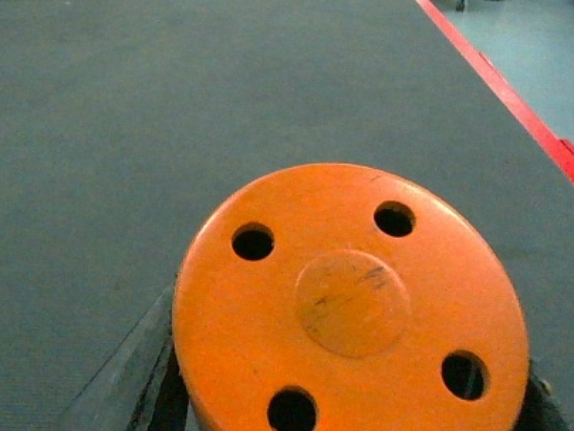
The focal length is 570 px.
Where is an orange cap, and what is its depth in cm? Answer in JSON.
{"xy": [353, 344], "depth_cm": 6.9}
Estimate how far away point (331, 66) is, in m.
0.784
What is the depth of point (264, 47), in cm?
84.5
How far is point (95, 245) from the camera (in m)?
0.442
